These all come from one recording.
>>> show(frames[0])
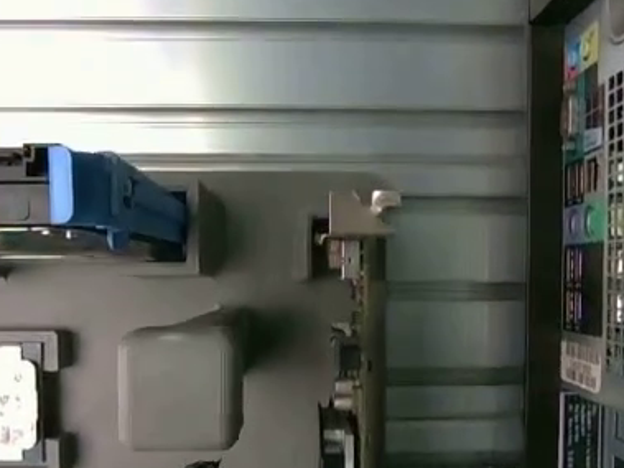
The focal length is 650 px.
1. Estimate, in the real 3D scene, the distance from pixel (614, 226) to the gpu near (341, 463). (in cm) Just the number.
13.2
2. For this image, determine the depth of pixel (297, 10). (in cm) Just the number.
30.5
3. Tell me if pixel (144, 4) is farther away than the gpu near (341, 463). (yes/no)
Yes.
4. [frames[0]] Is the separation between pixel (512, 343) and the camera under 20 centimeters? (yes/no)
No.
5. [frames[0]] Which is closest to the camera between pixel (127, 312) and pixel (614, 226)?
pixel (614, 226)
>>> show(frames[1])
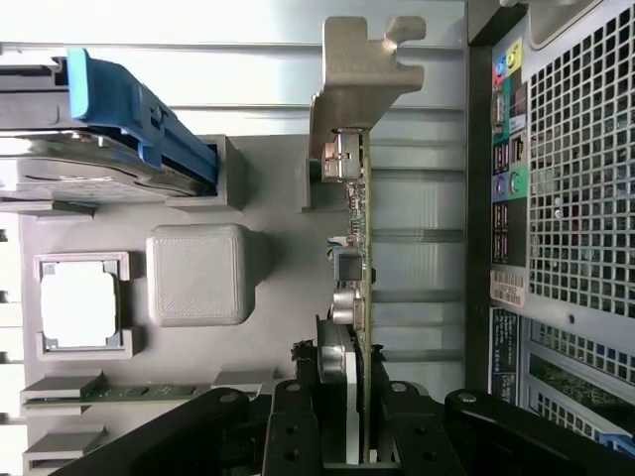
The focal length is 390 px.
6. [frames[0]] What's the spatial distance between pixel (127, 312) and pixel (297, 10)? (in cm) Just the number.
15.7
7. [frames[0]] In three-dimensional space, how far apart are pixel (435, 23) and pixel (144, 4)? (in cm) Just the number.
13.3
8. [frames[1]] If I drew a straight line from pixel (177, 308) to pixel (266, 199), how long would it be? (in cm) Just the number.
14.7
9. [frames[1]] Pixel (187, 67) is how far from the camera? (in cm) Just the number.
25.0
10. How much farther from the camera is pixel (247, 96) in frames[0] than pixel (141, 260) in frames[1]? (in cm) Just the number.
5.7
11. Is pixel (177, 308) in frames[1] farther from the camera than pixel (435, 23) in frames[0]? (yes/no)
No.
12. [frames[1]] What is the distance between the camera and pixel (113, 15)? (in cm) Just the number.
24.9
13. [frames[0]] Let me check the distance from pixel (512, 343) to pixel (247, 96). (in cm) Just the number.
16.7
